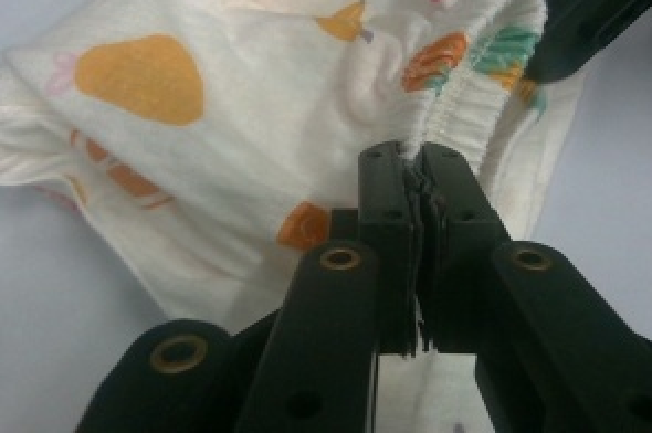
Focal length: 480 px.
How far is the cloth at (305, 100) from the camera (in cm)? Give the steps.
Physical size ~ 11.4 cm
Edges: (43, 188), (544, 20)
Size in the image = sqrt((544 - 43)**2 + (188 - 20)**2) = 528 px
Depth = focal length * physical size / size in the image = 480 * 11.4 / 528 = 10.4 cm
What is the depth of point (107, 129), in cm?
9.3
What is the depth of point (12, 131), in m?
0.095
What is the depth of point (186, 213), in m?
0.098
